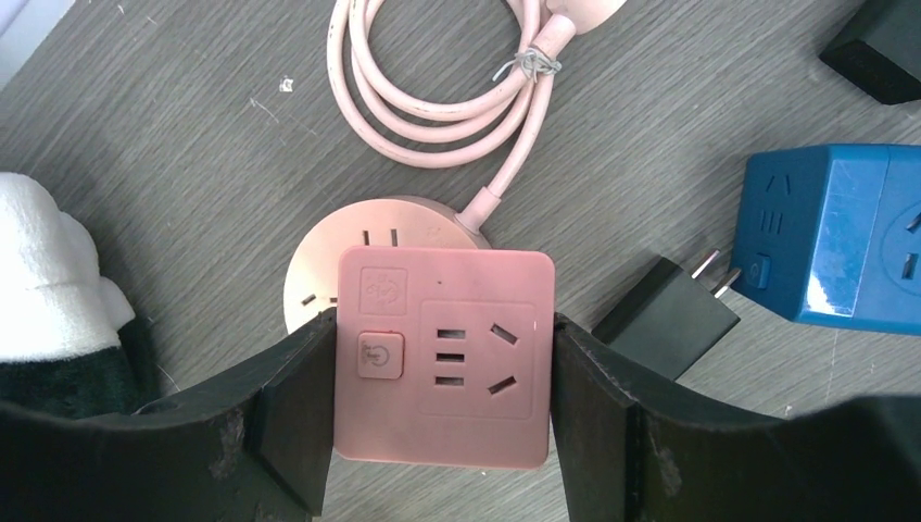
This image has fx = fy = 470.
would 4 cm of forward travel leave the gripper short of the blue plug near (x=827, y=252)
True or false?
false
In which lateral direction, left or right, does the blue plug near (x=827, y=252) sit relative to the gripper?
right
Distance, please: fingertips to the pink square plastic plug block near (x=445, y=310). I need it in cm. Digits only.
2.6
